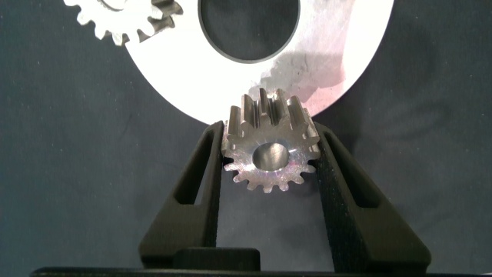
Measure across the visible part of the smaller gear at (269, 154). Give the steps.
Actual size ≈ 4.8 cm
Opposite edges: (267, 192), (275, 91)
Size in pixels = √((275 − 267)² + (192 − 91)²) = 101 px
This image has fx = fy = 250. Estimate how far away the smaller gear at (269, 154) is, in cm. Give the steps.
Distance = focal length × actual size / size in pixels = 250 × 4.8 / 101 = 11.9 cm
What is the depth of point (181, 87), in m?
0.149
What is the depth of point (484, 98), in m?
0.149
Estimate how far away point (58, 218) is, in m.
0.229
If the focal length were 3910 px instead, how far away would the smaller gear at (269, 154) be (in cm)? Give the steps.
Distance = focal length × actual size / size in pixels = 3910 × 4.8 / 101 = 185.8 cm
